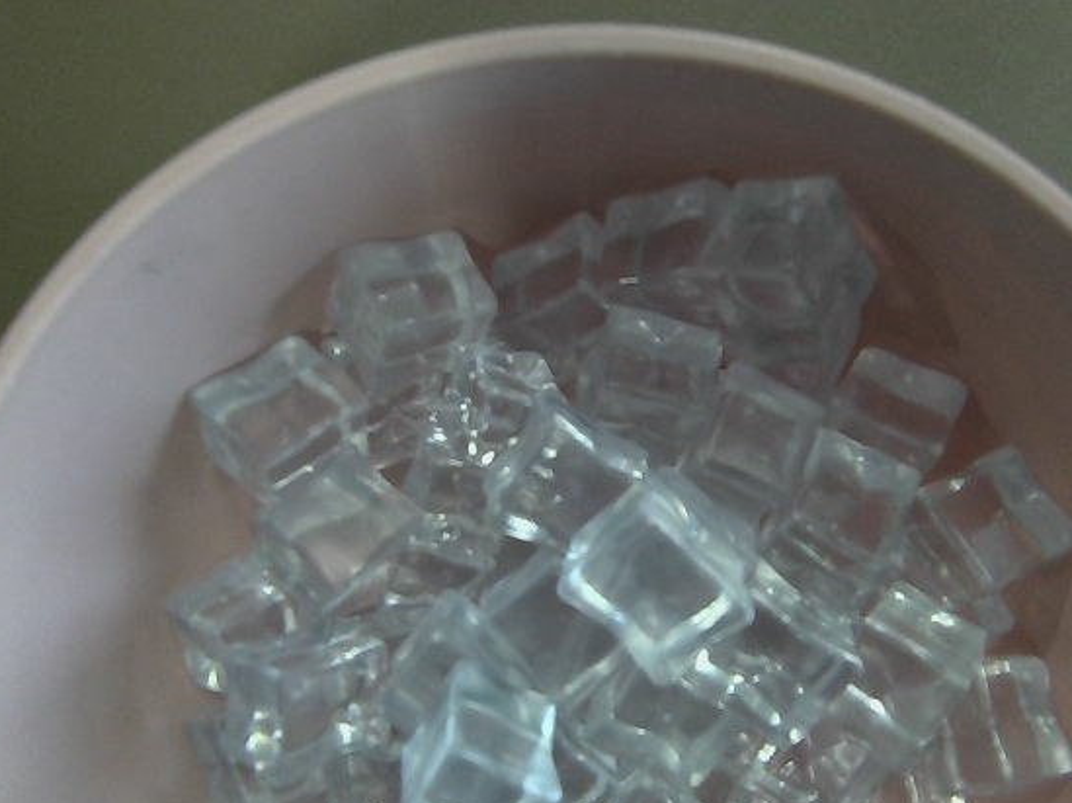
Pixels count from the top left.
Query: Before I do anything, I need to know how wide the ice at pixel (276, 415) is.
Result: Maybe 2.9 cm.
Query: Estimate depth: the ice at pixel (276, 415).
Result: Around 17.0 cm.
